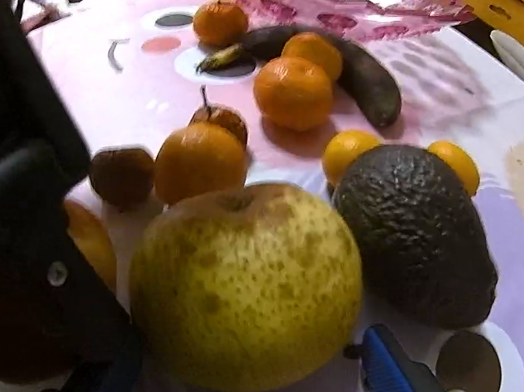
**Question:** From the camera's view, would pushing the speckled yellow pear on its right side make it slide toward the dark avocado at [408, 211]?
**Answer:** No.

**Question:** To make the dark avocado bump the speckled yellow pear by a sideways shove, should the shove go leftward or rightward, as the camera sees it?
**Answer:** Leftward.

